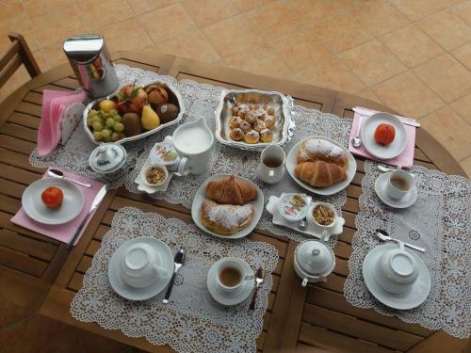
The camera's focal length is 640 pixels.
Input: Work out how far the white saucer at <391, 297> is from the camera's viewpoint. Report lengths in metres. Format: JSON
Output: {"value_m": 1.438}
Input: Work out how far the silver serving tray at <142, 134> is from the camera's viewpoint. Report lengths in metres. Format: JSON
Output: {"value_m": 1.651}
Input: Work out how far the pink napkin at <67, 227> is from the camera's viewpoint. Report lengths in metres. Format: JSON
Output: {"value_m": 1.529}
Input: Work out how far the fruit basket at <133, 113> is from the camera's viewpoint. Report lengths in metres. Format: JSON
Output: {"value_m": 1.649}
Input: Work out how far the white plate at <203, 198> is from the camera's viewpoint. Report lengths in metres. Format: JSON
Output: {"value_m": 1.571}
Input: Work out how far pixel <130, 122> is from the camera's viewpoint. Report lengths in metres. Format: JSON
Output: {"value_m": 1.636}
